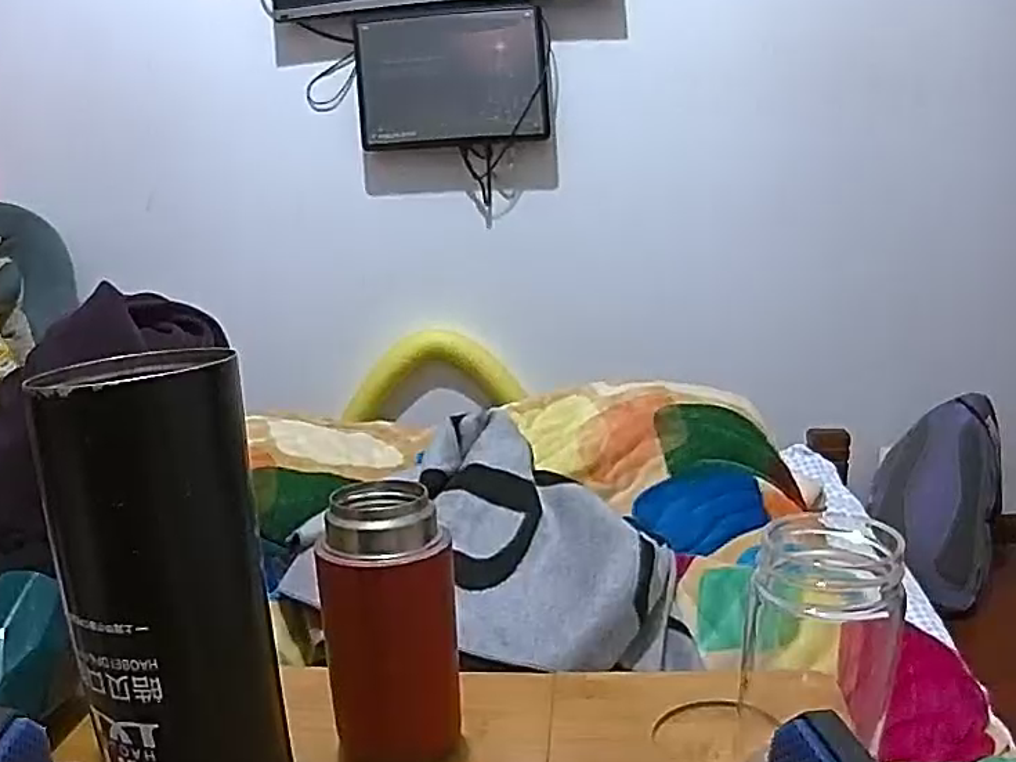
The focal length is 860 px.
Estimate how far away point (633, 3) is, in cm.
158.7
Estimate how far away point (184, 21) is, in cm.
174.6
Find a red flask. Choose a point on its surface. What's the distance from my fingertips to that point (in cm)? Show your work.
Where the fingertips would meet: pixel (409, 716), depth ≈ 12.9 cm
Red flask: pixel (391, 629), depth ≈ 36.5 cm
Forward = object depth - fingertip depth = 36.5 - 12.9 = 23.6 cm
Right of the fingertips ≈ -0.6 cm
Down from the fingertips ≈ 2.7 cm
Straight-line distance = √(forward² + right² + down²) = √(23.6² + (-0.6)² + 2.7²) = 23.8 cm
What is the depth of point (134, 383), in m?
0.211
